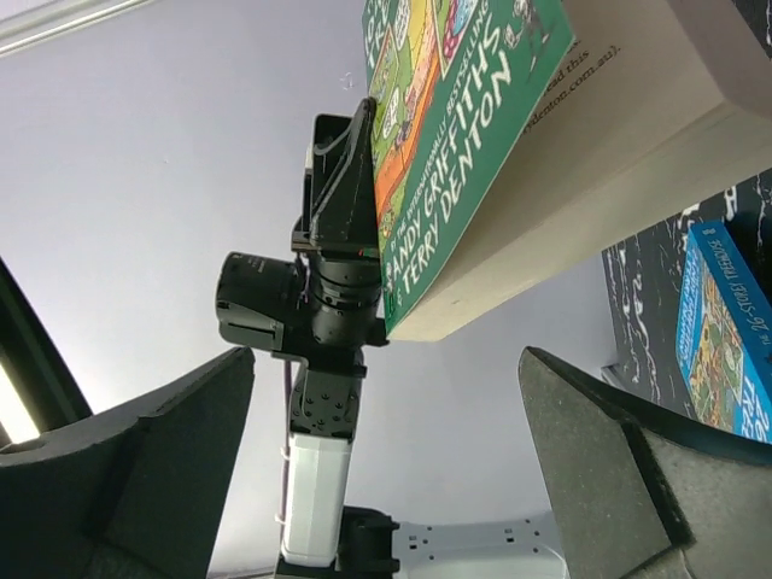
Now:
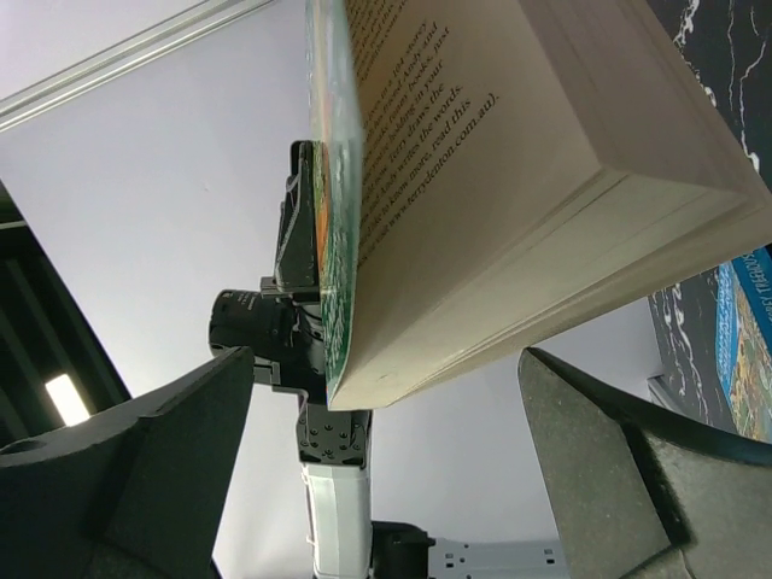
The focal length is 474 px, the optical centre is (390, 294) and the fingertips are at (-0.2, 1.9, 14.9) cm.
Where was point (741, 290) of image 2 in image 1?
[710, 276]
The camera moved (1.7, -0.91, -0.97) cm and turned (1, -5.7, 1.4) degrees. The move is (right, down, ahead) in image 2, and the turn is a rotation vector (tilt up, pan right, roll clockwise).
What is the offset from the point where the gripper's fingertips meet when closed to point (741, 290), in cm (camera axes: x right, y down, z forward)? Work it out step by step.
In image 1: (710, 276)
Lens distortion: small
Without the rotation = (710, 276) rotated by (-1, 5.7, -1.4) degrees = (783, 274)
Shift in x = 783 − 741 = 42 px
Pixels from centre = 783 − 390 = 393 px
Depth = (focal length × move right − pixels from centre × move ahead) / shift = (474 × 1.7 − 393 × (-0.97)) / 42 = (805.8 − (-381.21)) / 42 = 1187.01 / 42 = 28.3 cm
Right of the camera ≈ 21.2 cm
Down from the camera ≈ -0.3 cm
From the fingertips = (right, down, depth) − fingertips = (21.2, -0.3, 28.3) − (-0.2, 1.9, 14.9) = (21.4, -2.2, 13.4) cm
Between the fingers? no
